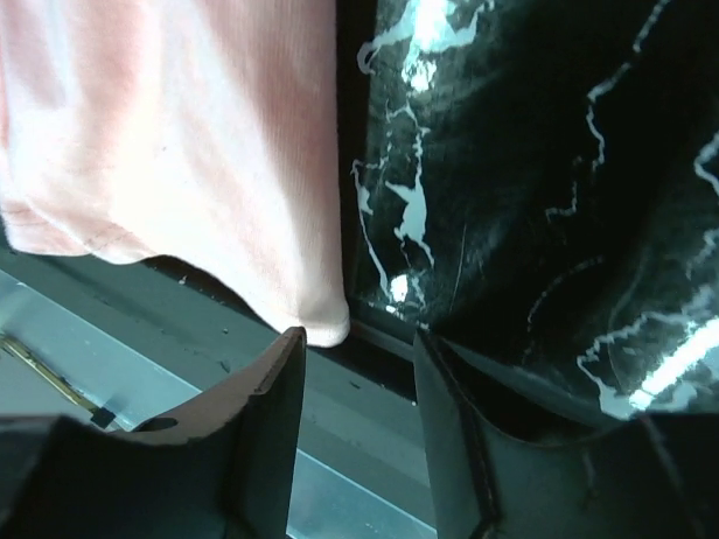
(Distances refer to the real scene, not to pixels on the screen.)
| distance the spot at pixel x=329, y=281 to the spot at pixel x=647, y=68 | 3.4 in |
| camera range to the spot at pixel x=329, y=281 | 4.9 in |
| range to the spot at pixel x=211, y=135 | 4.0 in |
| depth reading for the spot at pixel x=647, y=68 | 2.4 in |
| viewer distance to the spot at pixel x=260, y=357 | 4.5 in |
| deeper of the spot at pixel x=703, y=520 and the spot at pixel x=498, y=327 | the spot at pixel x=498, y=327 |
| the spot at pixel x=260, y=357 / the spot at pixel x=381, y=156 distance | 2.3 in |
